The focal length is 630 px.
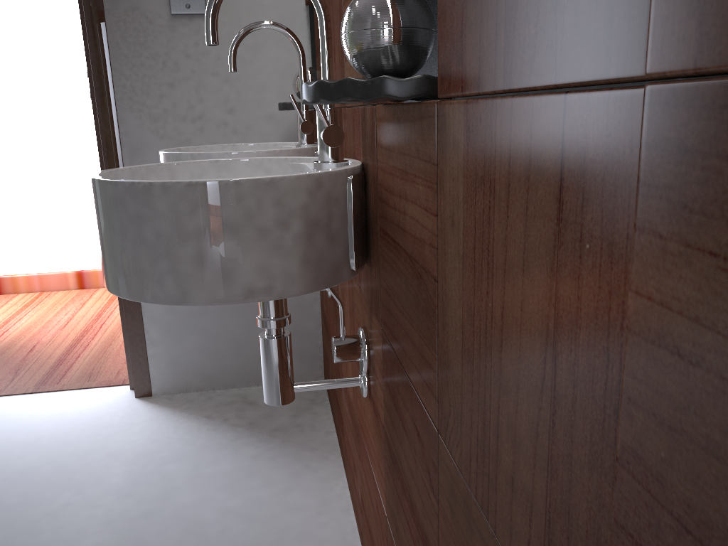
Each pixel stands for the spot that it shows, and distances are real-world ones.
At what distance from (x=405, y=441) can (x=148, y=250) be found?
417 mm

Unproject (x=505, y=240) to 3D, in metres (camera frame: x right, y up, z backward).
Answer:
(0.09, 0.02, -0.41)

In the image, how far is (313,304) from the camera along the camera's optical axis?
7.28 feet

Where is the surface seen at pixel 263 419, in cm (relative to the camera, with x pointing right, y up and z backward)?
(-32, -47, -202)

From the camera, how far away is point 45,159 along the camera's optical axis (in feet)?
11.3

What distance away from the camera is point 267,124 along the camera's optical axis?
2.05 metres

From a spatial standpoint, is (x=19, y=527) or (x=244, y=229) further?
(x=19, y=527)

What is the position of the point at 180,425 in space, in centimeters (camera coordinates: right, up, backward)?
(-58, -48, -200)

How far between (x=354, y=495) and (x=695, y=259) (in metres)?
1.39

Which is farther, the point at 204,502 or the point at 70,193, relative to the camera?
the point at 70,193

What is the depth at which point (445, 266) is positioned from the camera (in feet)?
1.82

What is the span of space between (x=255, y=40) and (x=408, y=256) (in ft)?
4.96

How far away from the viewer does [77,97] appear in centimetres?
339

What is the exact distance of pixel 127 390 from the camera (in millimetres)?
2264

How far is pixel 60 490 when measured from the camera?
1.67 metres

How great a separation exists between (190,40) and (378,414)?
145 cm

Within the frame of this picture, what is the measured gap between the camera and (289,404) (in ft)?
6.94

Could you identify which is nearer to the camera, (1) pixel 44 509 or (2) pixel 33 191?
(1) pixel 44 509

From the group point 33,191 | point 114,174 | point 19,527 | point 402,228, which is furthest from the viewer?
point 33,191

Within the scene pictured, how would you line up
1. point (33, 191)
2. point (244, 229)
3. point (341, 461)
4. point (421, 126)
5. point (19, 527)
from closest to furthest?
point (421, 126), point (244, 229), point (19, 527), point (341, 461), point (33, 191)

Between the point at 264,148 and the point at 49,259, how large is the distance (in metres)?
2.35

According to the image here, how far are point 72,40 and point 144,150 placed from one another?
1.77m

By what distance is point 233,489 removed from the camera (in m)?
1.65
